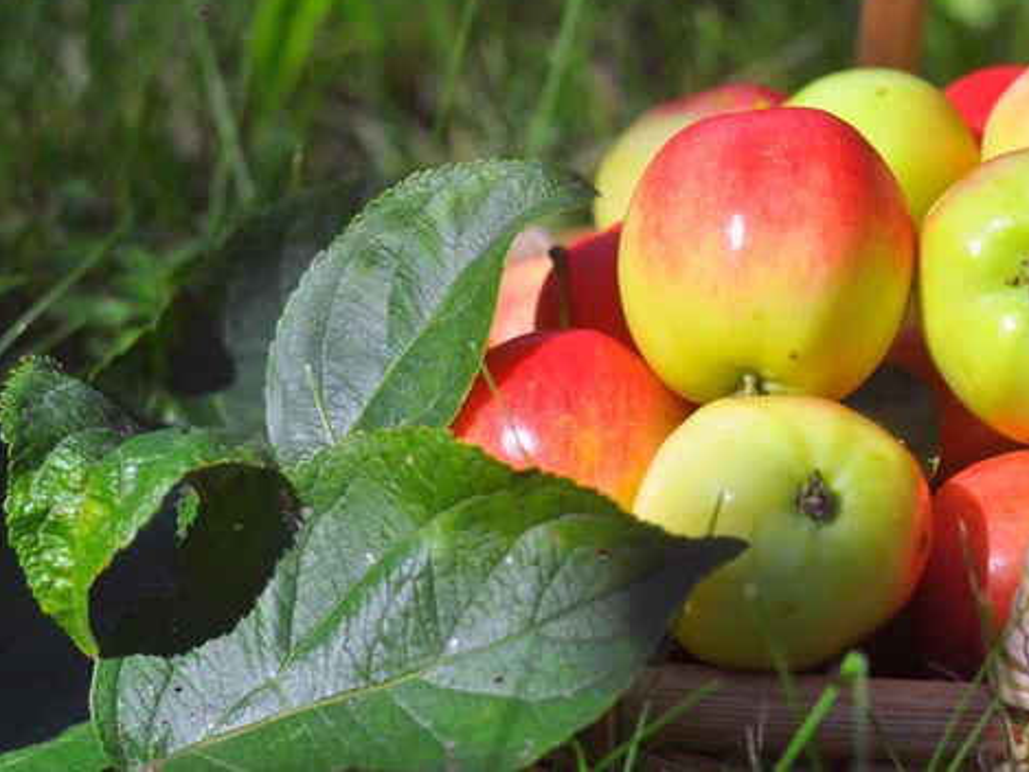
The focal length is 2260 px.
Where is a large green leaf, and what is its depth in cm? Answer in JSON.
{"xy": [402, 305], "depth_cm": 48.7}
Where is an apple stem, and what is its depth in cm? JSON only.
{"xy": [560, 284], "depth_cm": 51.7}
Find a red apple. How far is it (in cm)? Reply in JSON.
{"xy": [766, 257], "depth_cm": 44.7}
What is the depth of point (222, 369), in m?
0.545
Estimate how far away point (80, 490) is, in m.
0.420
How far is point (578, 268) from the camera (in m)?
0.530
